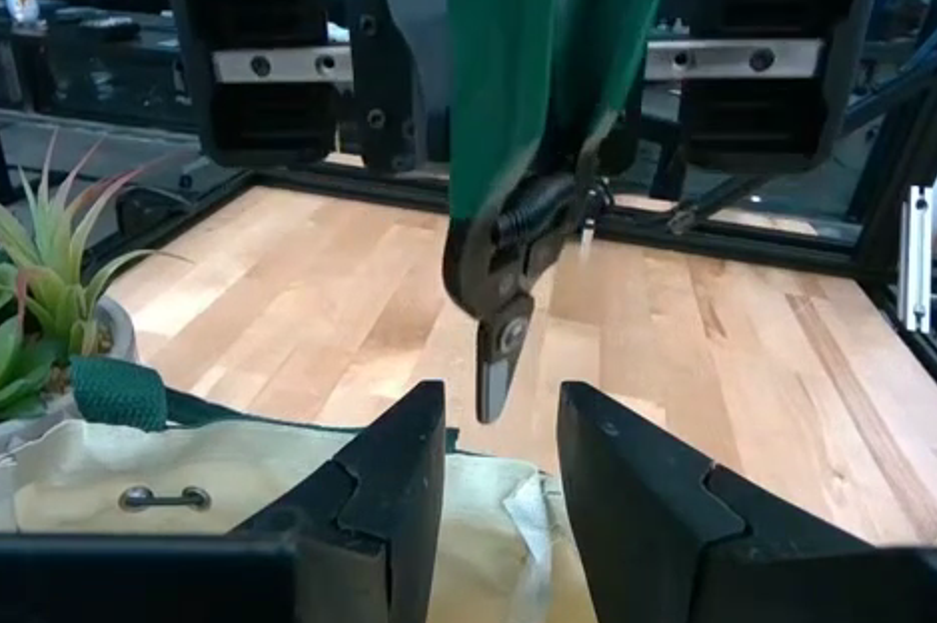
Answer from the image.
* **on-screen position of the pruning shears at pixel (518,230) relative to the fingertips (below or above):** Above.
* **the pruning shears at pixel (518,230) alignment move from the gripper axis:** 0.2 inches to the right, 0.9 inches up.
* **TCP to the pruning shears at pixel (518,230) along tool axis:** 1.2 inches.
